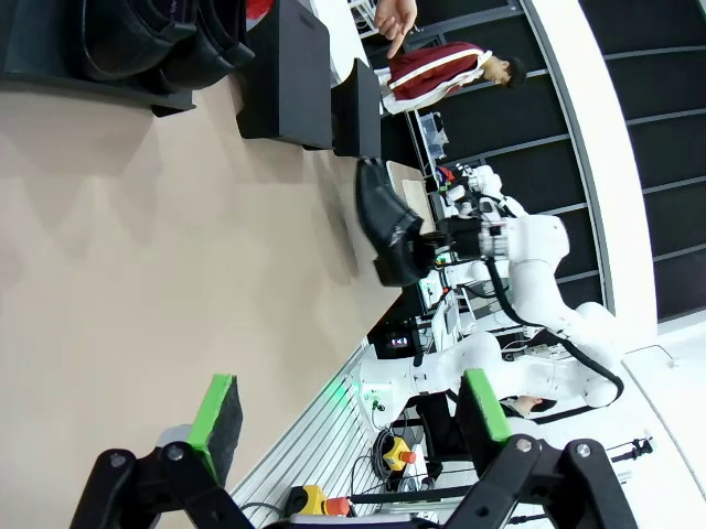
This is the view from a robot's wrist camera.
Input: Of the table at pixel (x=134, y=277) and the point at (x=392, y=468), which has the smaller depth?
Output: That would be the table at pixel (x=134, y=277).
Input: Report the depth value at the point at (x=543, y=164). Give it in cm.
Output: Looks like 445.8 cm.
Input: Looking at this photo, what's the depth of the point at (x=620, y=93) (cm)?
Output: I'd estimate 367.0 cm.
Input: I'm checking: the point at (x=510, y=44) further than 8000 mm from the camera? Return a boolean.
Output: false
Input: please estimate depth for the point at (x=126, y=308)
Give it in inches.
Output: Roughly 12.2 in.
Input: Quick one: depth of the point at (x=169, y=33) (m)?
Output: Its depth is about 0.211 m.
